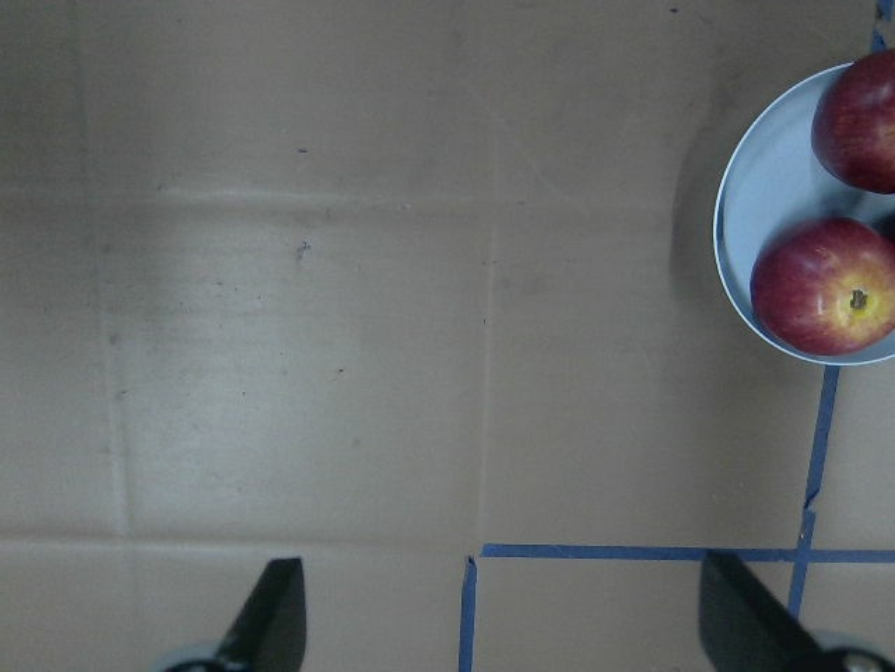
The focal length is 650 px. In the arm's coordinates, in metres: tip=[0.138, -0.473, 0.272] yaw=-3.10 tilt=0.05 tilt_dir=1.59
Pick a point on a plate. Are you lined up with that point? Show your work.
Plate: pixel (775, 185)
Going straight down, the gripper lands at: (470, 364)
Error right in the image ≈ 0.192 m
Error up in the image ≈ 0.113 m
Image right, in the arm's axes = (cos(yaw), sin(yaw)) = (cos(-3.10), sin(-3.10)) = (-0.999, -0.042)
Image up, in the arm's axes = (-sin(yaw), cos(yaw)) = (0.042, -0.999)
Move = error right · image right + error up · image up = 0.192 · (-0.999, -0.042) + 0.113 · (0.042, -0.999) = (-0.187, -0.121) m
Target = tip + move = (0.138, -0.473) + (-0.187, -0.121) = (-0.049, -0.594) m
Length of the move = √((-0.187)² + (-0.121)²) = 0.223 m
Lined up (within 0.02 m)? 0.223 ≥ 0.02, so no
